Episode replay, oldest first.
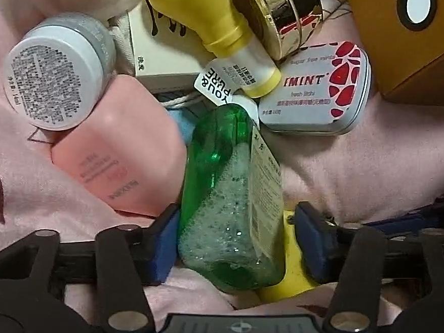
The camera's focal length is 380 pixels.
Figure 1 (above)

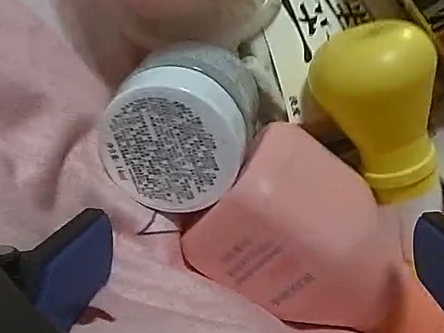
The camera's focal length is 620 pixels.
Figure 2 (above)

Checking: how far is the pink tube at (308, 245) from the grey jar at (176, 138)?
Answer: It comes to 4.5 cm.
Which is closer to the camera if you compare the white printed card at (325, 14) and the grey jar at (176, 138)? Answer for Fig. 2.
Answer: The grey jar, by the look of it.
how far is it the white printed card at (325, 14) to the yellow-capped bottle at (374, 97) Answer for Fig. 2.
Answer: They're about 4.3 cm apart.
